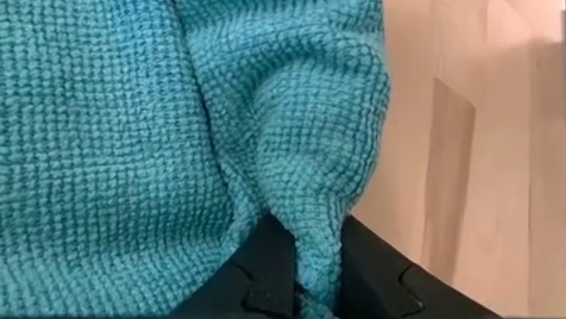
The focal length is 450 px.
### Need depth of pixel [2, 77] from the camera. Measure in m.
0.088 m.

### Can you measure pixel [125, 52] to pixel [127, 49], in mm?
1 mm.

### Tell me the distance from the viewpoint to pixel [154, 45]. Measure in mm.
106 mm.

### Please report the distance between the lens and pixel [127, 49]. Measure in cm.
10.3 cm.

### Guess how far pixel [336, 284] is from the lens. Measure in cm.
8.2 cm.

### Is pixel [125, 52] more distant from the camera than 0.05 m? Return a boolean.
True

